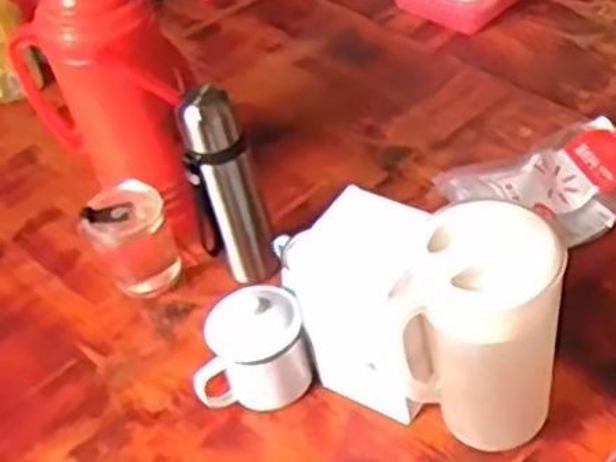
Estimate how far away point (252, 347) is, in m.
0.868
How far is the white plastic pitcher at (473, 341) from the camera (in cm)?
81.1
